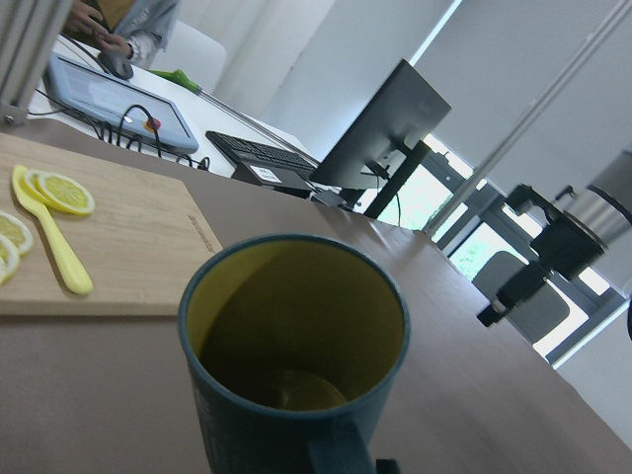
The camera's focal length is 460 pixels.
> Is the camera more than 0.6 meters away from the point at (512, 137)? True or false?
true
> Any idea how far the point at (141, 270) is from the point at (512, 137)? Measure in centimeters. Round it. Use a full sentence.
The vector from the point at (141, 270) to the point at (512, 137) has a length of 118 centimeters.
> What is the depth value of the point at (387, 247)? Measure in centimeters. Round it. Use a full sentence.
Seen from the camera, the point at (387, 247) lies at a depth of 111 centimeters.
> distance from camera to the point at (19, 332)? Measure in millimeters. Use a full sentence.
The camera sees the point at (19, 332) at a depth of 342 millimeters.
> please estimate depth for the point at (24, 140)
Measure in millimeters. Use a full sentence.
Along the camera's viewing axis, the point at (24, 140) is 502 millimeters out.
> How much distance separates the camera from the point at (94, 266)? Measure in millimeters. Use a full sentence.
Measured from the camera, the point at (94, 266) is 420 millimeters away.
